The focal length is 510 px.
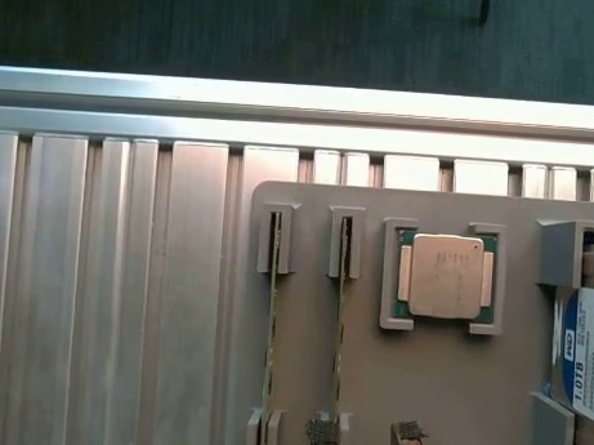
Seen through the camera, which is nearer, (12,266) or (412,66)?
(12,266)

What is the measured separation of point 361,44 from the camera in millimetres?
1144

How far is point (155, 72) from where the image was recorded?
1154 mm

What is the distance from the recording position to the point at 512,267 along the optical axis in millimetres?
271

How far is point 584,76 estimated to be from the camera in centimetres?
112.4

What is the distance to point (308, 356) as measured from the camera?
0.274 metres

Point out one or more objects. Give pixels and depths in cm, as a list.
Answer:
- ram (340,336): 26.5 cm
- square silver processor (446,276): 25.9 cm

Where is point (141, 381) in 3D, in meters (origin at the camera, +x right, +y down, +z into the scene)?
(-0.087, 0.089, 0.288)

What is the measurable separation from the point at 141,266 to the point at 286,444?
0.417 feet

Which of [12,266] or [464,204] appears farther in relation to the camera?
[12,266]

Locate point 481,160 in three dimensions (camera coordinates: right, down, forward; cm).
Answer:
(10.6, -3.6, 28.5)

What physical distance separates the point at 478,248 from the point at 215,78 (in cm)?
98.7

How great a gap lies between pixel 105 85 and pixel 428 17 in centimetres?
101.6

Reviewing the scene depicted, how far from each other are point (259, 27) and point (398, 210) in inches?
38.80

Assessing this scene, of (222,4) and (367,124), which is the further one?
(222,4)

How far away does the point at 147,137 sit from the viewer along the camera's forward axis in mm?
298

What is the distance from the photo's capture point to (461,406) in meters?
0.267

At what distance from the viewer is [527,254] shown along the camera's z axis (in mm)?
271
